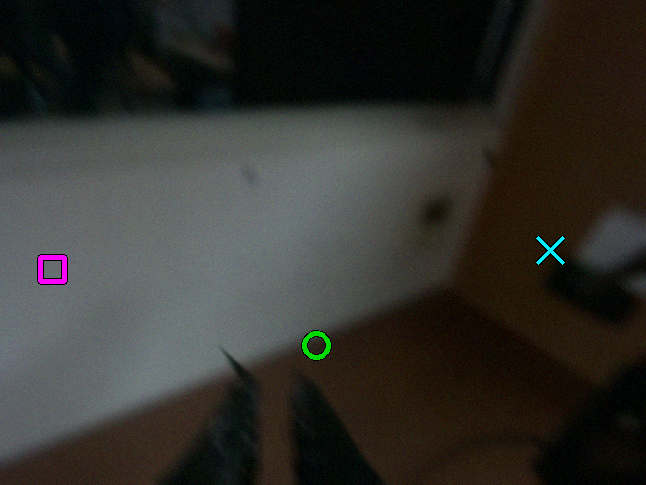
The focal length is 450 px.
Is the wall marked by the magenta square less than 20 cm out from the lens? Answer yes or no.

No

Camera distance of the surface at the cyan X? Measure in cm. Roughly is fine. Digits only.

86

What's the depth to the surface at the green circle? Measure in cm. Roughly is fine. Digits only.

78

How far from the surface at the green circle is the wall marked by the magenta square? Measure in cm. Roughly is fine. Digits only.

46

